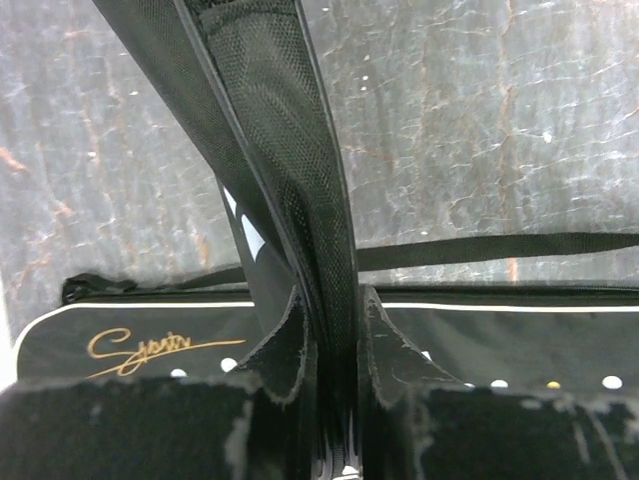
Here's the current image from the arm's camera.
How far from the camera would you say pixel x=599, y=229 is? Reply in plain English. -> Approximately 11.0 inches.
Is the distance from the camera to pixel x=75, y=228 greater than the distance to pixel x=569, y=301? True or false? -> true
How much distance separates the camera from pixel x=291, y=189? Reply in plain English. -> Roughly 3.7 inches from the viewpoint.
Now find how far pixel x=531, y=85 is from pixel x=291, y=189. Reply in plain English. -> Around 9.7 inches, point to point.
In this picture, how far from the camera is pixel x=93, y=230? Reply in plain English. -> 17.6 inches.
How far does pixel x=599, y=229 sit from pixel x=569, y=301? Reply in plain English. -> Close to 2.1 inches.
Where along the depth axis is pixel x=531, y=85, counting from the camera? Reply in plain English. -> Somewhere near 10.7 inches.
